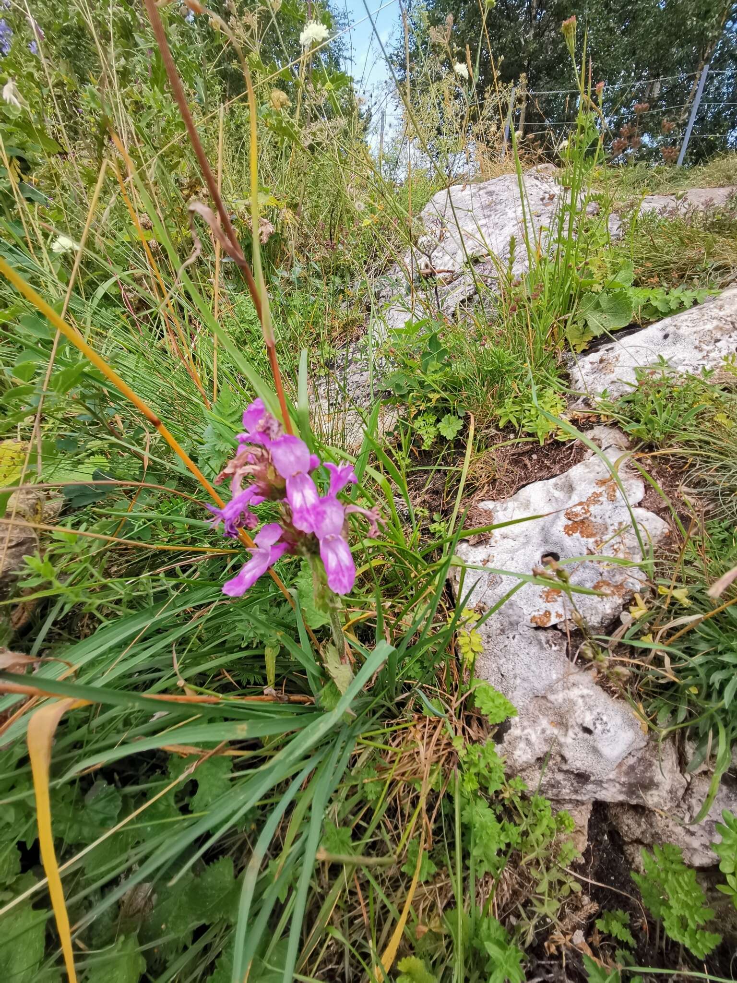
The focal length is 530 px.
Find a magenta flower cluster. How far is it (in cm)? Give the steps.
Pixel: (297, 497)
Endpoints: (243, 413), (336, 592)
Apparent size = sqrt((336 - 243)^2 + (592 - 413)^2) = 202 px
Physical size: about 5.0 cm
Distance = focal length * physical size / apparent size = 530 * 5.0 / 202 = 13.1 cm
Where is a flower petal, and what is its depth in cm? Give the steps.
Pixel: (303, 502)
Endpoints: (299, 474), (309, 532)
Apparent size = sqrt((309 - 299)^2 + (532 - 474)^2) = 59 px
Physical size: about 1.4 cm
Distance = focal length * physical size / apparent size = 530 * 1.4 / 59 = 12.6 cm
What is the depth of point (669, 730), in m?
0.185
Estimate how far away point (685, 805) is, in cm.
18.4
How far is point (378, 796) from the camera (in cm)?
18.8
